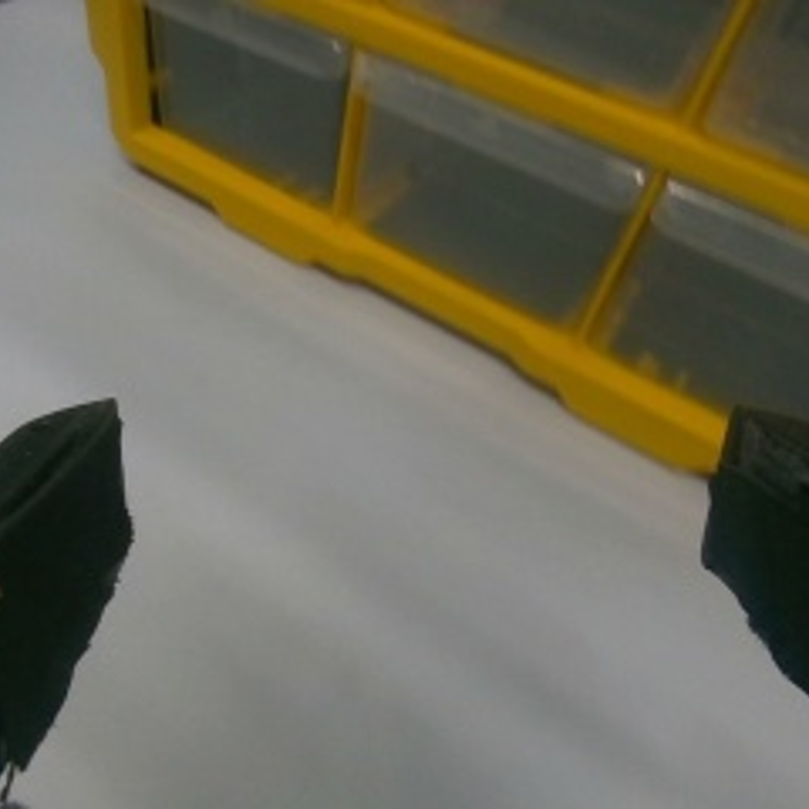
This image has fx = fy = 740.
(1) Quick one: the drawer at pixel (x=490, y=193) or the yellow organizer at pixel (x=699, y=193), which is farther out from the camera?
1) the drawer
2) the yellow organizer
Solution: 1
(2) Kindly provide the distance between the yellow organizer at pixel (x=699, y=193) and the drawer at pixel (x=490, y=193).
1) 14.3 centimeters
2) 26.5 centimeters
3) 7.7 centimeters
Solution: 3
